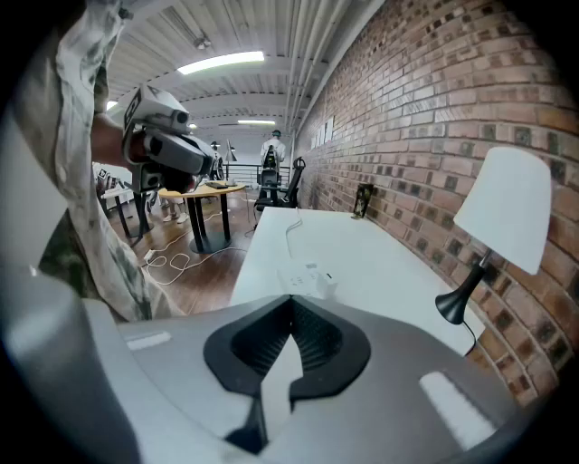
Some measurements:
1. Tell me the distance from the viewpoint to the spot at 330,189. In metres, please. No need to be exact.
I'd say 1.39 metres.
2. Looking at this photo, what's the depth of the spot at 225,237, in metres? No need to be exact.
Around 1.74 metres.
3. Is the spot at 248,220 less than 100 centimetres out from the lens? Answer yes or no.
No.
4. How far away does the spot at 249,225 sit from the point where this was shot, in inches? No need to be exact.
The spot at 249,225 sits about 89 inches away.
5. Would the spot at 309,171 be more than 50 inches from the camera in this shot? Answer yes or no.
Yes.
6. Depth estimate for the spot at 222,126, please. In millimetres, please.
Close to 3991 millimetres.
